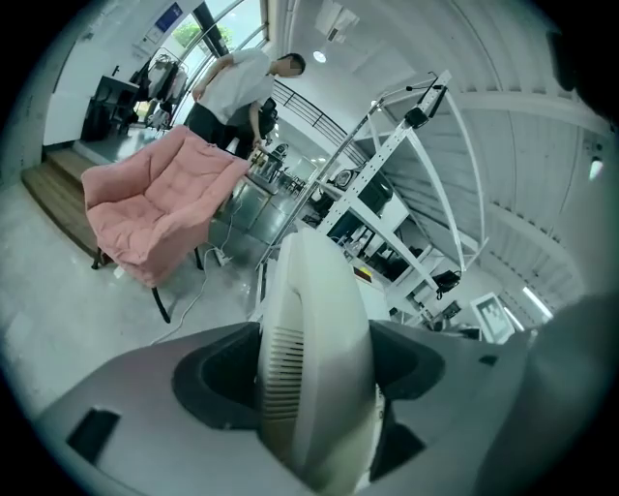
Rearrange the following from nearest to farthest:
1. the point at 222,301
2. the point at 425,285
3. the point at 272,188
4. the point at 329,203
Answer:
the point at 222,301 < the point at 272,188 < the point at 329,203 < the point at 425,285

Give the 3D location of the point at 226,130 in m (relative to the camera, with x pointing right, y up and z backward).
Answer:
(-0.841, 1.170, -1.070)

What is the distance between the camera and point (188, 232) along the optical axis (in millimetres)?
509

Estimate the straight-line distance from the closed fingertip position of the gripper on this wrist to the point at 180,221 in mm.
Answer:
630

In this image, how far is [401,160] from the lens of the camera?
74.6cm

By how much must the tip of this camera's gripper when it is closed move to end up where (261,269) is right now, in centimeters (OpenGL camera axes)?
(-47.4, -13.4, -117.8)

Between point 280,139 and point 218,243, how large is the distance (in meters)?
6.43

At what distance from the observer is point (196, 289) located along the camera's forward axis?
2.762 feet

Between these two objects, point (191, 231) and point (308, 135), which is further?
point (308, 135)

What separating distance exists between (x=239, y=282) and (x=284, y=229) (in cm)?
59.9

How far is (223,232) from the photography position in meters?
1.17

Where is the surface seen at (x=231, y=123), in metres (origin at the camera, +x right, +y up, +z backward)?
(-0.773, 1.206, -1.028)

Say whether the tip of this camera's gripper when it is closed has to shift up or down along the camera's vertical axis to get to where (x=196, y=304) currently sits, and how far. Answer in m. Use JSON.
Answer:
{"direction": "down", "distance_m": 0.306}

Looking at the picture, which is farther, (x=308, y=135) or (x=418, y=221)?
(x=308, y=135)

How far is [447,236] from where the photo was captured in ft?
3.67

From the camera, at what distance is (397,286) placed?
2.02 m

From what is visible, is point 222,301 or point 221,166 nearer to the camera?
point 221,166

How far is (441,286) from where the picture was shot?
1.36m

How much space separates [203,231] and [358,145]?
1223 millimetres

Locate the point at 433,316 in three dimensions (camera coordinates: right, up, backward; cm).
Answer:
(395.3, -218.4, -368.9)

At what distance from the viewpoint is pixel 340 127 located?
5.16m

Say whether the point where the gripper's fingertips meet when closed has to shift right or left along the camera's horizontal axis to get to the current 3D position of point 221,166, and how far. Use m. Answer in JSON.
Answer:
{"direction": "left", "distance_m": 0.575}

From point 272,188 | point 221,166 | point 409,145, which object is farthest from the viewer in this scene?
point 272,188

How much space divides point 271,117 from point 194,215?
4.341 ft

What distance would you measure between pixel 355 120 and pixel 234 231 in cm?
708.7

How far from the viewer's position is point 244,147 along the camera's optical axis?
1.22m

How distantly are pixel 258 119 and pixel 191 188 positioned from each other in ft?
3.26
